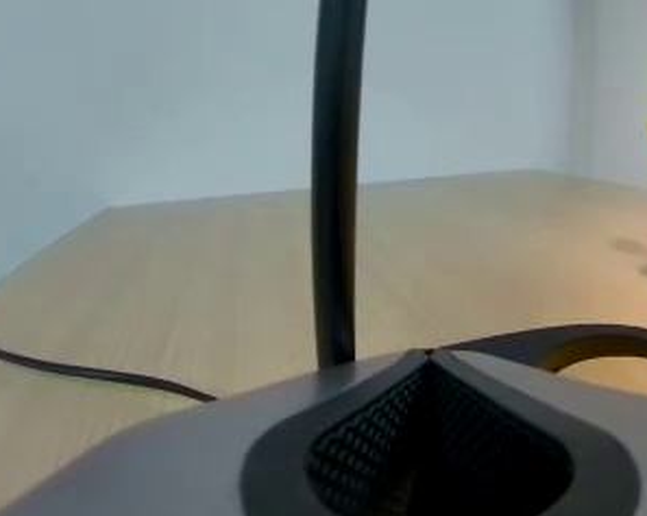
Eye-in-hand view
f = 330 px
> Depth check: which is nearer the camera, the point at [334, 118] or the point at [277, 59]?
the point at [334, 118]
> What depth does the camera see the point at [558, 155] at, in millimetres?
763 millimeters
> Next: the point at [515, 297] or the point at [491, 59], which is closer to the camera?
the point at [515, 297]
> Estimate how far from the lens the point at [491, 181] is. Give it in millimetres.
592 millimeters
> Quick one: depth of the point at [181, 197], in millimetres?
609 millimeters
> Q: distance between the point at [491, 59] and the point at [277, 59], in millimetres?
506 millimeters
